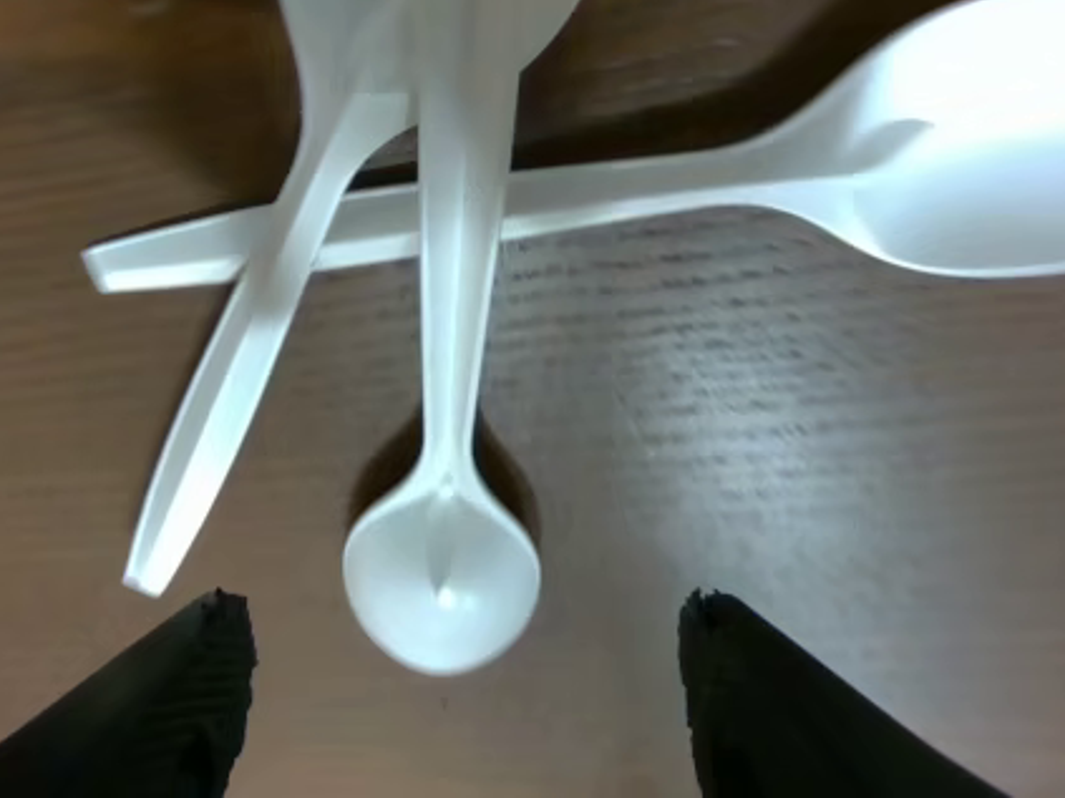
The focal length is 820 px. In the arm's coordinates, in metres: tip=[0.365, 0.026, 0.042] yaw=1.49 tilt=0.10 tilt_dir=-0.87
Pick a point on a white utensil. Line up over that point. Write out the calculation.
White utensil: at (441, 562)
Spot straight below the gripper: (467, 430)
Error right in the image ≈ -0.004 m
Error up in the image ≈ -0.028 m
Image right, in the arm's axes = (cos(yaw), sin(yaw)) = (cos(1.49), sin(1.49)) = (0.081, 0.997)
Image up, in the arm's axes = (-sin(yaw), cos(yaw)) = (-0.997, 0.081)
Move = error right × image right + error up × image up = -0.004 × (0.081, 0.997) + (-0.028) × (-0.997, 0.081) = (0.028, -0.006) m
Goal = tip + move = (0.365, 0.026) + (0.028, -0.006) = (0.393, 0.020) m
Length of the move = √(0.028² + (-0.006)²) = 0.029 m
Lined up before the move (within 0.02 m)? 0.029 ≥ 0.02, so no
